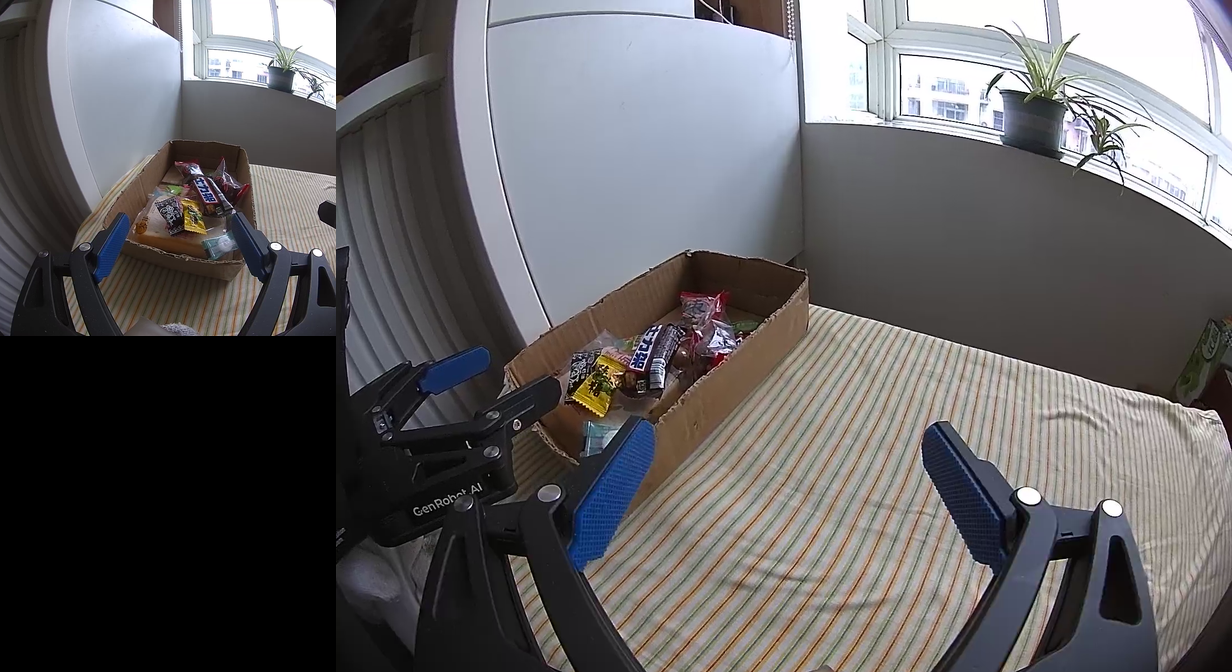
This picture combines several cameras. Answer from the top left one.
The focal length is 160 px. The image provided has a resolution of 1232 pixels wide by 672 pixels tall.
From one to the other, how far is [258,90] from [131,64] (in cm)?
58.5

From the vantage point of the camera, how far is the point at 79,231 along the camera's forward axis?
0.22 metres

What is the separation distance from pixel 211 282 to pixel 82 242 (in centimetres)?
19.4

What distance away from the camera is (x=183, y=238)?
0.17 metres

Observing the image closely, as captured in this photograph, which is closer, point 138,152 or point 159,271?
point 159,271

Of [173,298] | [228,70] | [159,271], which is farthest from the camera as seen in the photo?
[228,70]

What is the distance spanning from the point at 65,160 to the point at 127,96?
20.0 centimetres

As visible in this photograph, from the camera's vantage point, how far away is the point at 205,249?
148 mm

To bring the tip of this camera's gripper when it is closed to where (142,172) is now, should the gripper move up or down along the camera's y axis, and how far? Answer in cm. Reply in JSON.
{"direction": "up", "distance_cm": 3.1}

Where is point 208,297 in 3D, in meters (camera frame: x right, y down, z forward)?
(0.043, 0.147, 0.132)

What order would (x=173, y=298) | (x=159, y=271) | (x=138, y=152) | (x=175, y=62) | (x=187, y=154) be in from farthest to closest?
(x=175, y=62) > (x=138, y=152) > (x=187, y=154) > (x=159, y=271) > (x=173, y=298)

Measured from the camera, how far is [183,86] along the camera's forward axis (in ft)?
2.24

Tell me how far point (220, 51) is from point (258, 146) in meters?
1.03

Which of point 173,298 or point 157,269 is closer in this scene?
point 173,298

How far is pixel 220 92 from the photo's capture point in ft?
2.12

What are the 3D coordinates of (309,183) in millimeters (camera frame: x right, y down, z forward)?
(348, 35, 274)

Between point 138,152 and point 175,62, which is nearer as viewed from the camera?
point 138,152

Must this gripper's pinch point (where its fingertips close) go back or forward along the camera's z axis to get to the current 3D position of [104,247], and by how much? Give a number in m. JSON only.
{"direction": "back", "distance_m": 0.056}

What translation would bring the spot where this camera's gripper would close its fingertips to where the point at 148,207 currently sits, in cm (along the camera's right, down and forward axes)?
(-3.6, 1.4, 7.5)

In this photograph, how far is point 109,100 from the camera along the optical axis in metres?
0.26

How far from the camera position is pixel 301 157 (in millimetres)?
643

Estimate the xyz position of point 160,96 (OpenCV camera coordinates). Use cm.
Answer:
(-2.8, -23.5, 48.7)

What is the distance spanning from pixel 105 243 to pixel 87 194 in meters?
0.18

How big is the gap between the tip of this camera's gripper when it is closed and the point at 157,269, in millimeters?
101

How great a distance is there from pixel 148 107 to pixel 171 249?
37.3 centimetres

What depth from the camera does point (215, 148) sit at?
331mm

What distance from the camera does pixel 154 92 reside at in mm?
436
